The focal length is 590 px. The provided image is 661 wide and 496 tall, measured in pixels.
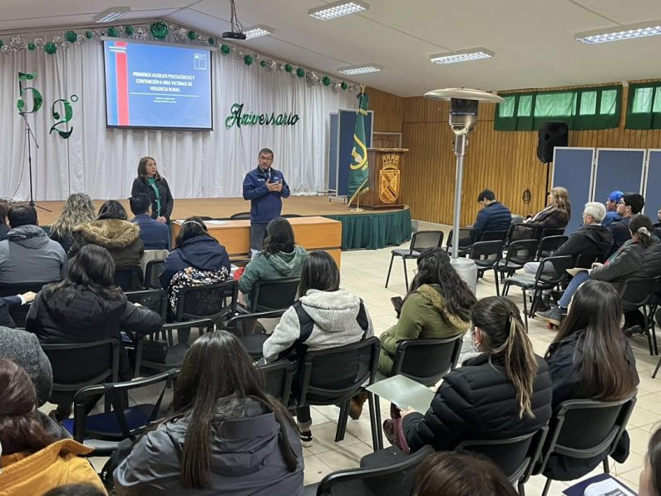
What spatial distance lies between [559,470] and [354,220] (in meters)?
7.47

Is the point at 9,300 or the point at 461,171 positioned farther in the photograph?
the point at 461,171

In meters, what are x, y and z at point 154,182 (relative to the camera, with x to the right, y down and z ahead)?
(-1.91, -0.71, 6.44)

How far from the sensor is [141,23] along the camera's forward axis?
1068cm

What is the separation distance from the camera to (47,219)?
8.15 m

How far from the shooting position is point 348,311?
2.91m

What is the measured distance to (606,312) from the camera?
2.47 meters

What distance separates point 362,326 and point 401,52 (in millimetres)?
8105

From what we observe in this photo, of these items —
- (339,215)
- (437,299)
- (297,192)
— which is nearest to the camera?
(437,299)

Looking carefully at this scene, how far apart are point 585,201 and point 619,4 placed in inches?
173

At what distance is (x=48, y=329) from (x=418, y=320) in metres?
1.88

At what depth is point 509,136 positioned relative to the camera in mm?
11799

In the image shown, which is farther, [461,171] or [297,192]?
[297,192]

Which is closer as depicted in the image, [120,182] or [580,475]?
[580,475]

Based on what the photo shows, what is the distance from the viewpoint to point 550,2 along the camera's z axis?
668 centimetres

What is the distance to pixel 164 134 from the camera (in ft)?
37.2

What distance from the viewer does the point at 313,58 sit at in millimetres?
11828

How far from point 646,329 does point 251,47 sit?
9.32 metres

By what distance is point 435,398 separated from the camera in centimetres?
215

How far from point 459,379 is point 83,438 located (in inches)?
61.2

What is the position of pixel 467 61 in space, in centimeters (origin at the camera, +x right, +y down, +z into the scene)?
(230, -313, 994)

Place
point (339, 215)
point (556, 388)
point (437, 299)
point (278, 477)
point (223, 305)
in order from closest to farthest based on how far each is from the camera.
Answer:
point (278, 477)
point (556, 388)
point (437, 299)
point (223, 305)
point (339, 215)

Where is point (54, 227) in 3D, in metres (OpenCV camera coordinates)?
(-2.22, -0.16, 4.77)
